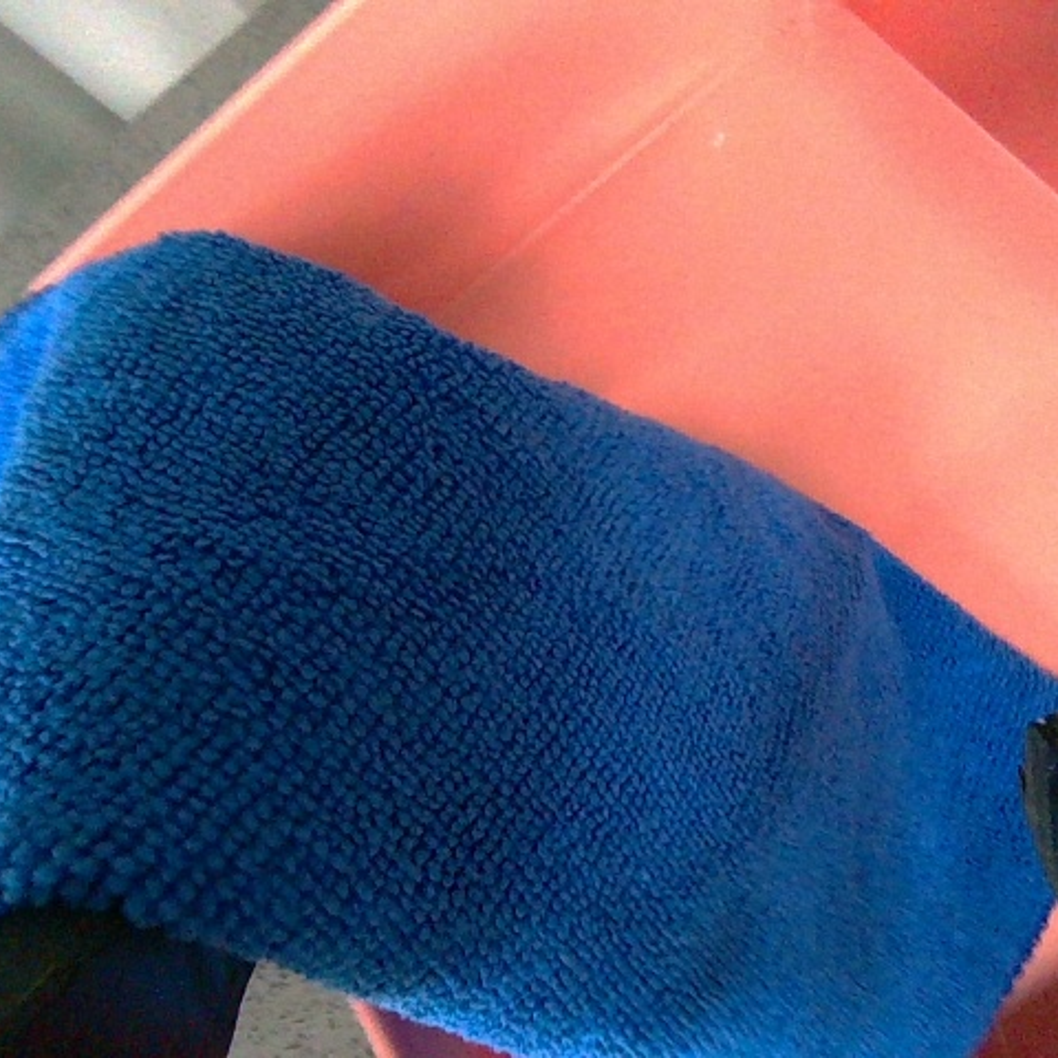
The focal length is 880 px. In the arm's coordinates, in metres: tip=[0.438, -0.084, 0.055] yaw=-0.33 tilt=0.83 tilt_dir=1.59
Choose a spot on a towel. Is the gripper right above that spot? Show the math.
Towel: pixel (344, 651)
Spot straight below the gripper: (672, 740)
Offset right in the image ≈ -0.023 m
Offset up in the image ≈ 0.007 m
Image right, in the arm's axes = (cos(yaw), sin(yaw)) = (cos(-0.33), sin(-0.33)) = (0.946, -0.324)
Image up, in the arm's axes = (-sin(yaw), cos(yaw)) = (0.324, 0.946)
Move = offset right * image right + offset up * image up = -0.023 * (0.946, -0.324) + 0.007 * (0.324, 0.946) = (-0.019, 0.014) m
Target = tip + move = (0.438, -0.084) + (-0.019, 0.014) = (0.419, -0.070) m
Length of the move = sqrt((-0.019)^2 + 0.014^2) = 0.024 m
Lined up (within 0.02 m)? 0.024 >= 0.02, so no
